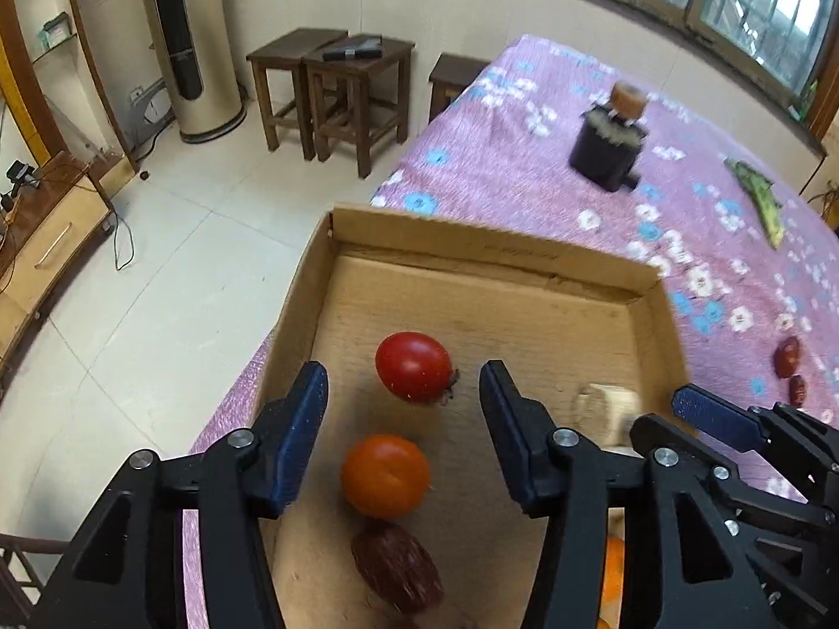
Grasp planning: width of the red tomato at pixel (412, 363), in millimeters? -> 33
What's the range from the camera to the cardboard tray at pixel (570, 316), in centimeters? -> 19.5
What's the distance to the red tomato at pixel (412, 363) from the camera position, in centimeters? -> 13.7
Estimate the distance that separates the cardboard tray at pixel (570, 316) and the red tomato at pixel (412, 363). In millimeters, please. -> 112
